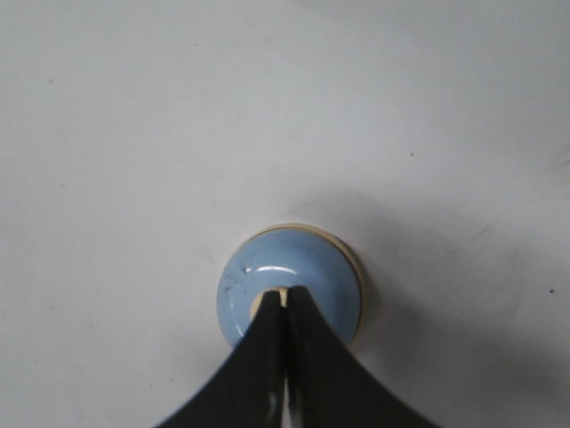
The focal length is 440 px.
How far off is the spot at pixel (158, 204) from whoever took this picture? Depth: 20.9 centimeters.
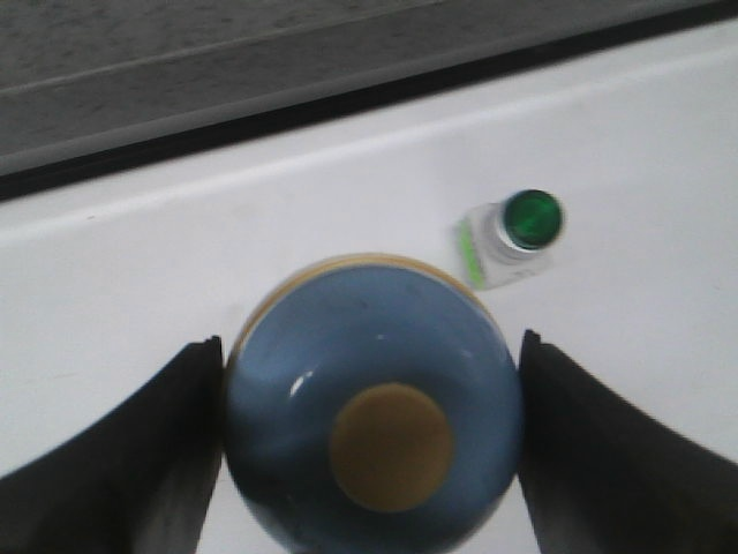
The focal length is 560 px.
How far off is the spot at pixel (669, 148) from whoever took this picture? Depth: 32.5 centimeters.
